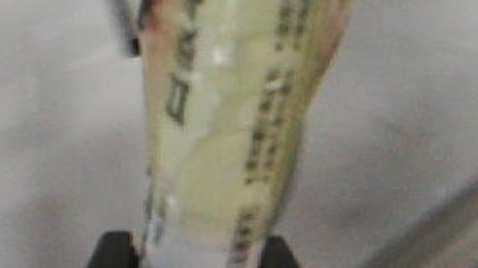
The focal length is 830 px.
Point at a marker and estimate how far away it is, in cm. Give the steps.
Position in the image: (236, 112)
Opposite edges: (138, 30), (320, 85)
Span in pixels = sqrt((320 - 138)^2 + (85 - 30)^2) = 190 px
Physical span: about 2.2 cm
Depth = focal length * physical span / span in pixels = 830 * 2.2 / 190 = 9.6 cm
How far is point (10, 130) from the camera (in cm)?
14.4
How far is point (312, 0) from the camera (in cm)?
8.6
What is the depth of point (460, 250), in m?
0.210
